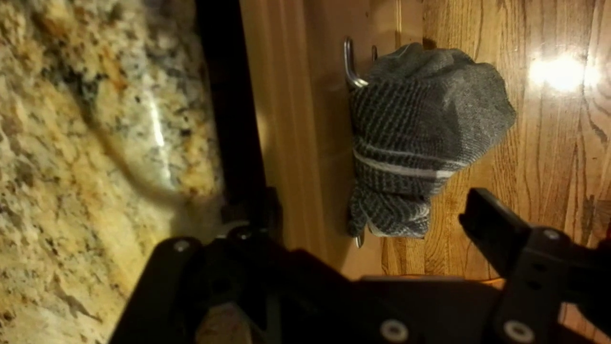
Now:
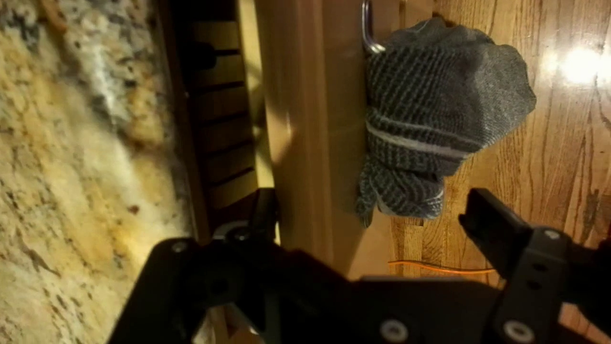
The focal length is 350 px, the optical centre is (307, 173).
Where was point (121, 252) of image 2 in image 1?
hidden
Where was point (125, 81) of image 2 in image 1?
[181, 131]
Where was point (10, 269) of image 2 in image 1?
[42, 315]
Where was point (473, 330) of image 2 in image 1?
on the gripper
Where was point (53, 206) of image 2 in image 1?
[100, 252]
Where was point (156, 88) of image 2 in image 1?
[207, 134]
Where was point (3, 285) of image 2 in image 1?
[31, 332]
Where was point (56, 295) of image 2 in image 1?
[95, 340]
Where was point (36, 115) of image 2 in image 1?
[87, 165]
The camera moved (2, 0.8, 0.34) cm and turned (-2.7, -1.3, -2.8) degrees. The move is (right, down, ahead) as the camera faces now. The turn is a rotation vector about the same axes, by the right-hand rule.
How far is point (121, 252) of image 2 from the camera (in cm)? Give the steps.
Match in image 1: hidden, so can't triangulate
Depth by eye ≈ 12.9 cm
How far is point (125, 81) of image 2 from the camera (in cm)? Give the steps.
Match in image 1: (181, 131)
Lens distortion: small
With the camera's turn undone = (181, 131) rotated by (2.7, 1.3, 2.8) degrees = (192, 109)
Disparity in x = 192 - 125 = 67 px
Pixels from centre = 192 - 307 = -115 px
Depth = (focal length * move right - pixels from centre * move ahead) / disparity = (350 * 2 - (-115) * 0.34) / 67 = (700 - (-39.1)) / 67 = 739.1 / 67 = 11.0 cm
